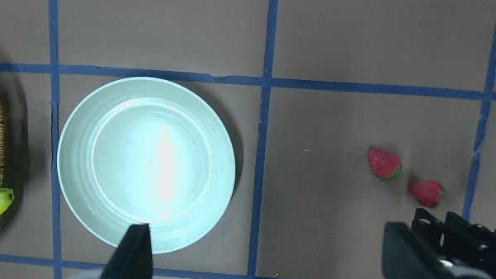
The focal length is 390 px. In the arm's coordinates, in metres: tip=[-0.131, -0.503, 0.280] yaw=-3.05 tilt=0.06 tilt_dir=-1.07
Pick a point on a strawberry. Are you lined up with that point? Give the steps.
Strawberry: at (384, 163)
Going straight down, the gripper lands at: (260, 136)
Offset right in the picture ~ 0.131 m
Offset up in the picture ~ -0.027 m
Picture right, in the arm's axes = (cos(yaw), sin(yaw)) = (cos(-3.05), sin(-3.05)) = (-0.996, -0.091)
Picture up, in the arm's axes = (-sin(yaw), cos(yaw)) = (0.091, -0.996)
Move = offset right * picture right + offset up * picture up = 0.131 * (-0.996, -0.091) + (-0.027) * (0.091, -0.996) = (-0.133, 0.015) m
Goal = tip + move = (-0.131, -0.503) + (-0.133, 0.015) = (-0.264, -0.488) m
Length of the move = sqrt((-0.133)**2 + 0.015**2) = 0.134 m
Lined up (within 0.02 m)? 0.134 >= 0.02, so no
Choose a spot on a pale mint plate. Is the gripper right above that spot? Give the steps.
Pale mint plate: at (146, 152)
Going straight down, the gripper lands at: (260, 136)
Offset right in the picture ~ -0.129 m
Offset up in the picture ~ -0.016 m
Picture right, in the arm's axes = (cos(yaw), sin(yaw)) = (cos(-3.05), sin(-3.05)) = (-0.996, -0.091)
Picture up, in the arm's axes = (-sin(yaw), cos(yaw)) = (0.091, -0.996)
Move = offset right * picture right + offset up * picture up = -0.129 * (-0.996, -0.091) + (-0.016) * (0.091, -0.996) = (0.127, 0.028) m
Goal = tip + move = (-0.131, -0.503) + (0.127, 0.028) = (-0.004, -0.475) m
Length of the move = sqrt(0.127**2 + 0.028**2) = 0.130 m
Lined up (within 0.02 m)? 0.130 >= 0.02, so no
